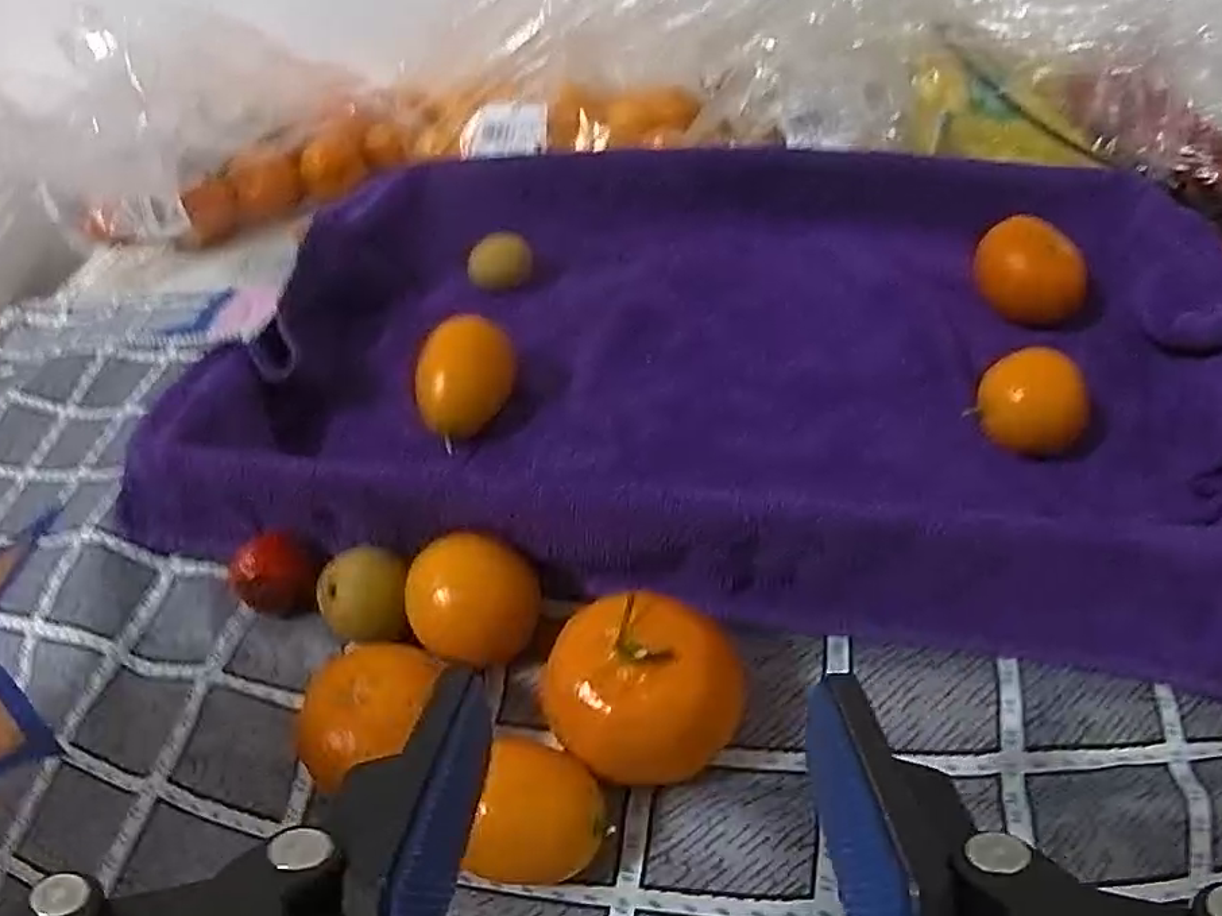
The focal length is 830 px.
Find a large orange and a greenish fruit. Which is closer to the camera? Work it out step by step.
Large orange: pixel (644, 687), depth ~ 16.3 cm
Greenish fruit: pixel (360, 592), depth ~ 20.4 cm
Comparison: 16.3 < 20.4
Closer to the camera: large orange
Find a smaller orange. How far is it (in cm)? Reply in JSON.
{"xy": [533, 812], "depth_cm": 15.5}
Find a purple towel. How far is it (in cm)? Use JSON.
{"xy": [742, 428], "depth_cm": 25.5}
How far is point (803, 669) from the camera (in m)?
0.194
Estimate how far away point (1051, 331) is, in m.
0.273
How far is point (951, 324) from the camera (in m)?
0.279
